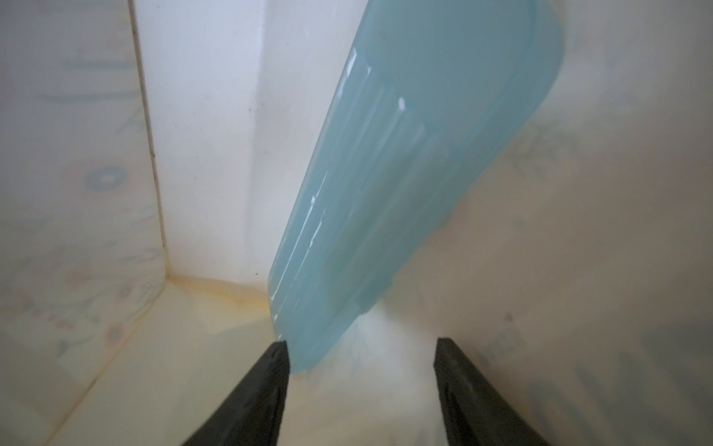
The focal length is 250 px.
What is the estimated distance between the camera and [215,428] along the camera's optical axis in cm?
6.5

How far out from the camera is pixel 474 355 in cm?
11.5

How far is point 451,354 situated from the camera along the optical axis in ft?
0.30

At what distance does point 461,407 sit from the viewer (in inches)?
3.27

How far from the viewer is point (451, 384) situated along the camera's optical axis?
90 millimetres

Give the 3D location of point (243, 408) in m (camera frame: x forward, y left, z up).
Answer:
(0.072, 0.033, -0.051)

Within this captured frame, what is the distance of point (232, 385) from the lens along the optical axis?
0.638ft

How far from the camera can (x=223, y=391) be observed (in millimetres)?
192

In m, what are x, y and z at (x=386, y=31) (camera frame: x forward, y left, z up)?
(0.096, -0.011, 0.067)

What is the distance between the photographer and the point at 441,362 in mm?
95

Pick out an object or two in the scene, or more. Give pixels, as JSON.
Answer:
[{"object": "light blue pencil case", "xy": [405, 174]}, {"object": "inner wall", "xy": [212, 154]}]
